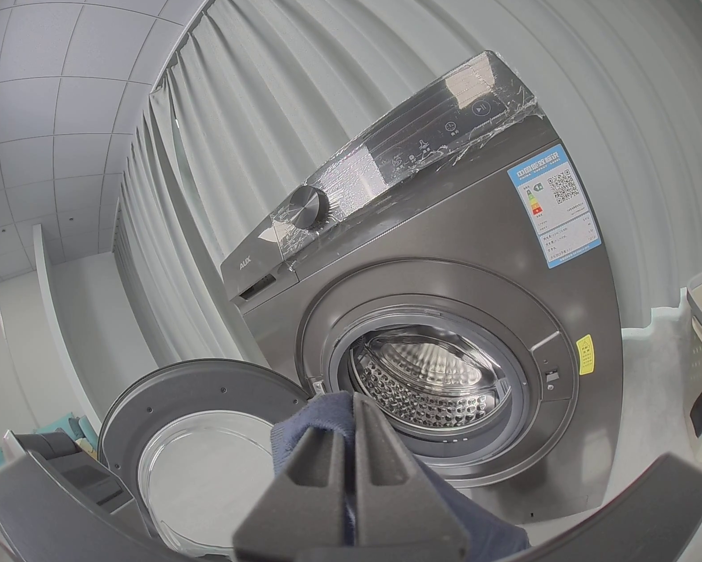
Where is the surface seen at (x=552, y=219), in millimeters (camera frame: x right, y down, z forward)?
(205, -60, 186)

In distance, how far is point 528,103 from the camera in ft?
0.503

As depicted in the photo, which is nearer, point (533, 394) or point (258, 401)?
point (533, 394)

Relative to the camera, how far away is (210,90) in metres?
1.004

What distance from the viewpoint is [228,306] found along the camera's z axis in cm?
134.9

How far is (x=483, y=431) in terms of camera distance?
0.348 m

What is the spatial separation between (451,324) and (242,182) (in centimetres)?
120.7

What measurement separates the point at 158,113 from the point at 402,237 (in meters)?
2.283

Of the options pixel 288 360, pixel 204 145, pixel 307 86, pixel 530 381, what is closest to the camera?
pixel 530 381

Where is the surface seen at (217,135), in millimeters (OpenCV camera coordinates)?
(-776, -845, 1080)

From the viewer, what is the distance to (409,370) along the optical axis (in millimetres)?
662

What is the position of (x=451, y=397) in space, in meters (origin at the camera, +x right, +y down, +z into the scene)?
(0.278, 0.321, 0.572)

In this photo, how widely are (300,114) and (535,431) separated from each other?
3.887ft

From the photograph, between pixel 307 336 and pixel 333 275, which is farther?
pixel 307 336

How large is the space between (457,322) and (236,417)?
37.9 cm

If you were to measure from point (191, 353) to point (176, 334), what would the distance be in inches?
10.48

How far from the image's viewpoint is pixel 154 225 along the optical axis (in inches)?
59.94

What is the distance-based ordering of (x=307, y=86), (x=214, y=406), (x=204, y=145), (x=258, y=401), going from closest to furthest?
1. (x=214, y=406)
2. (x=258, y=401)
3. (x=307, y=86)
4. (x=204, y=145)

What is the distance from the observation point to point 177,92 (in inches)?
44.75

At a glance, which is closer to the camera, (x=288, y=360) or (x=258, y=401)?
(x=258, y=401)

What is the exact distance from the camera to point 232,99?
983 mm

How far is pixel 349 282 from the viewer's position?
332mm

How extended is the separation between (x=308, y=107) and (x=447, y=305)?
98.2 centimetres
